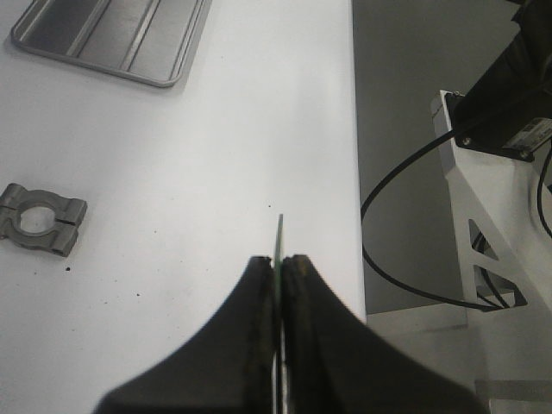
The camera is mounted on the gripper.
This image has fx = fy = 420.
Checking: how far is pixel (67, 235) from my camera right now?
Answer: 11.0 in.
Determine the distance from pixel (195, 69) to pixel (284, 240).
Answer: 7.8 in.
Which is nearest the camera out of pixel (523, 350) and pixel (451, 98)?
Answer: Pixel (523, 350).
